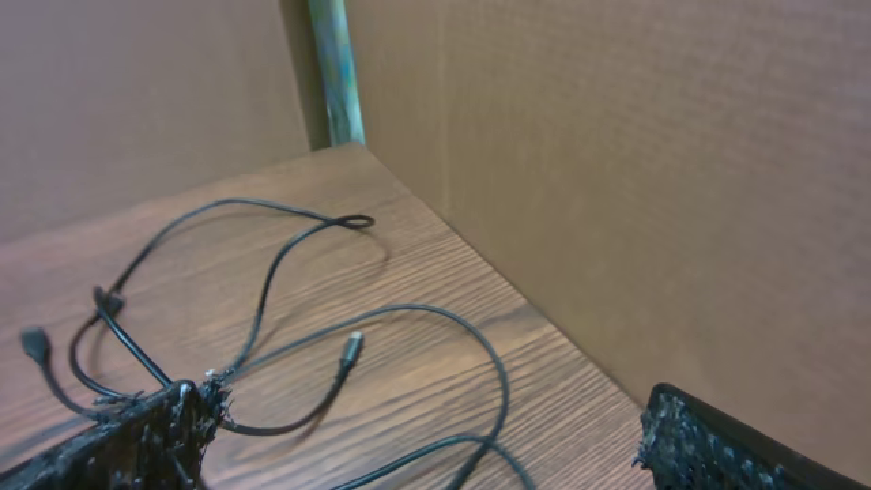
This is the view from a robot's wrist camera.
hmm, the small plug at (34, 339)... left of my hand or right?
Pretty sure it's left.
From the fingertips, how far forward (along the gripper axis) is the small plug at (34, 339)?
22.7 centimeters from the fingertips.
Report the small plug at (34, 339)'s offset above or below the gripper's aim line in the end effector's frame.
It's 15.6 centimeters down.
